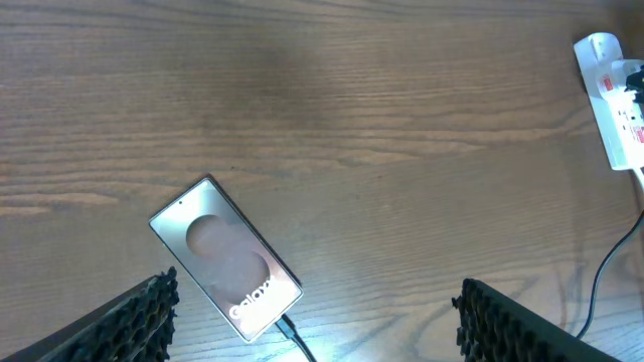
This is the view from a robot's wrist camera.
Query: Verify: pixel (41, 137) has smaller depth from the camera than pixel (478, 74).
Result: Yes.
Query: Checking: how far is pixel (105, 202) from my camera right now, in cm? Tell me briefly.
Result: The depth is 33.3 centimetres.
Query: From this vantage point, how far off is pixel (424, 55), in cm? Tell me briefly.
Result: The camera is 44.4 centimetres from pixel (424, 55).
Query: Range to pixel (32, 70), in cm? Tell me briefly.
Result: Around 33.9 centimetres.
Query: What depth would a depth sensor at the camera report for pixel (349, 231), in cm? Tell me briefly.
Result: I'd say 38.3 centimetres.
